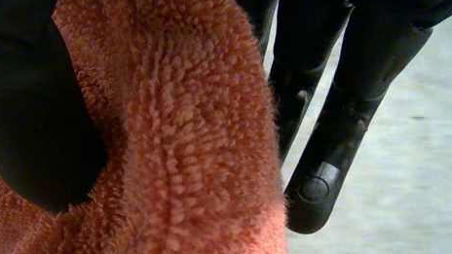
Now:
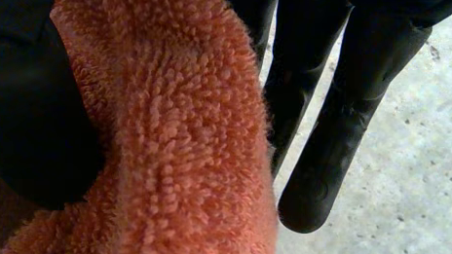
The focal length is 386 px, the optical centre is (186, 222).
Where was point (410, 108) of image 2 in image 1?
out of view
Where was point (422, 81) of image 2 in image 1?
out of view
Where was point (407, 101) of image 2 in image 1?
out of view
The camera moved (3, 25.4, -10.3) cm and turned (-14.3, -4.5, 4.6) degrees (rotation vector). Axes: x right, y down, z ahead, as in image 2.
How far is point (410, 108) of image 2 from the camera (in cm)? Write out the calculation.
In image 1: out of view, so can't triangulate
Depth: about 59.5 cm
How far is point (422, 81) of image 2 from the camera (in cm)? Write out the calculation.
In image 1: out of view, so can't triangulate
Depth: about 60.6 cm
